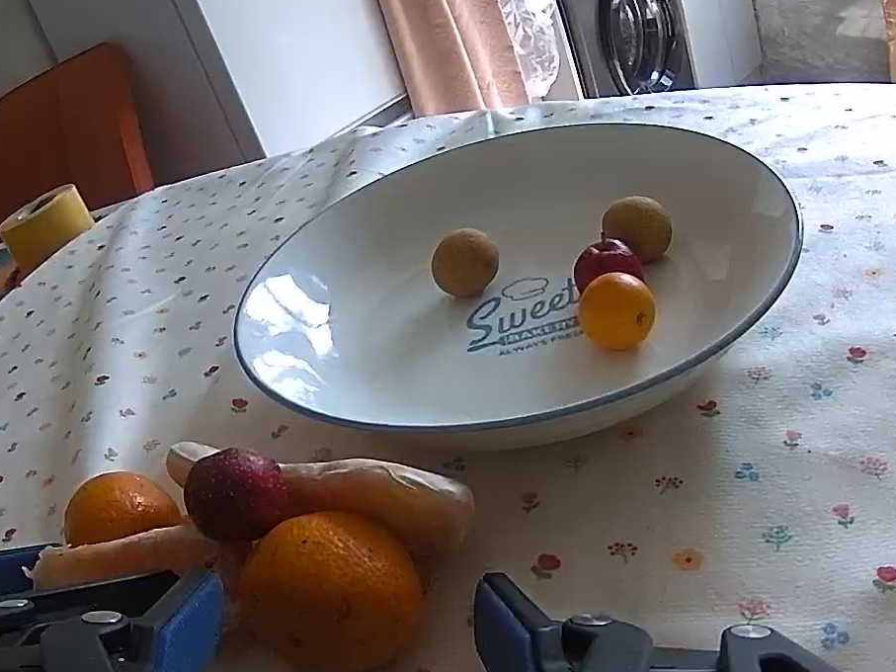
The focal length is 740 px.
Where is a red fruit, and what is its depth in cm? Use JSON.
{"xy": [234, 493], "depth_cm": 17.6}
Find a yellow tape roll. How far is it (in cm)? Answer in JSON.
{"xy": [58, 216], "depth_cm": 57.7}
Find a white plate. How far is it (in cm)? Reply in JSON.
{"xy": [350, 332], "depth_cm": 29.2}
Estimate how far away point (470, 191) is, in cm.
32.5
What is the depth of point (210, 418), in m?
0.30
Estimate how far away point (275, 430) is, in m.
0.28
